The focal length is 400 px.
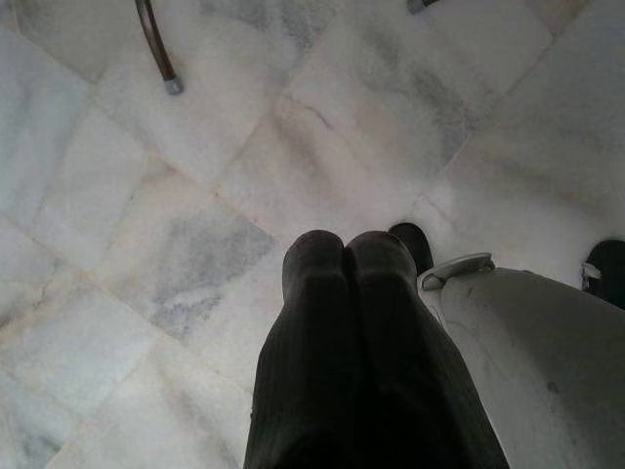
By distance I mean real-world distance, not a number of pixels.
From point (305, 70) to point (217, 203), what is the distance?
9.85 inches

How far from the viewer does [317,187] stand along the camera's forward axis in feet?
2.019

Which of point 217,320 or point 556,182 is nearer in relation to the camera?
point 556,182

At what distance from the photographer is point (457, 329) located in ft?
0.618

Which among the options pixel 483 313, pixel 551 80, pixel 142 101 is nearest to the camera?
pixel 483 313

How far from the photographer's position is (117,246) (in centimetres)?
66.8

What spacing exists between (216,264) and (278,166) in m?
0.190

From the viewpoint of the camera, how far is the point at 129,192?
0.657m

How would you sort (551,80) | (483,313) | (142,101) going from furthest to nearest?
(142,101), (551,80), (483,313)

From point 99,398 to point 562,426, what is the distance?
776 millimetres

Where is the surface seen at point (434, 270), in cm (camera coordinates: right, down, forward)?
(8.6, 2.6, 28.8)

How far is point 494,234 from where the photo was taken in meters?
0.589

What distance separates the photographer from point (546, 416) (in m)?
0.117

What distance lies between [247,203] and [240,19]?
11.36 inches

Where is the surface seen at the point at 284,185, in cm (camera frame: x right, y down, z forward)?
(-4.9, -7.7, 62.2)

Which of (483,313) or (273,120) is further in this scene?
(273,120)

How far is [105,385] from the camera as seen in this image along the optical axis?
27.18 inches

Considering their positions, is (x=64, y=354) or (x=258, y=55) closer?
(x=258, y=55)

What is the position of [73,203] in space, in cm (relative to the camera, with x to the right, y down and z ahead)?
(-41.5, -5.2, 67.0)

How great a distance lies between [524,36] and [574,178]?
218mm

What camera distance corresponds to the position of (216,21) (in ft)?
2.025

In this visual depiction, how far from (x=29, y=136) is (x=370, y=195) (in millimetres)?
587

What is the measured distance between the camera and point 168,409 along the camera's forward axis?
2.230 feet
